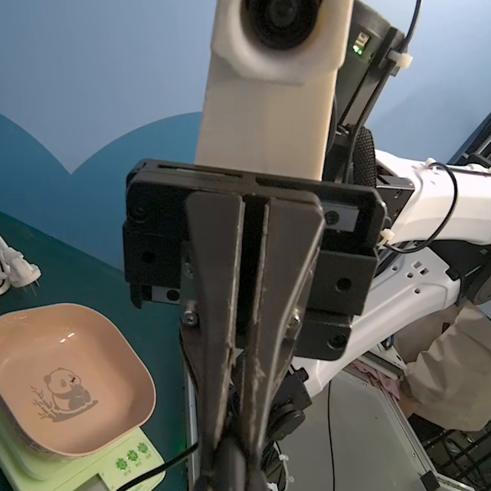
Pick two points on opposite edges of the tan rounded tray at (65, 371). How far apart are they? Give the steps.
Real size: about 13.5 cm
Edge pixels: (26, 310), (109, 445)
Size in the image = sqrt((109 - 26)^2 + (445 - 310)^2) = 158 px
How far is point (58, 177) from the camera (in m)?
0.583
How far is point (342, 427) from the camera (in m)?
0.692
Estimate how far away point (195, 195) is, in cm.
13.6
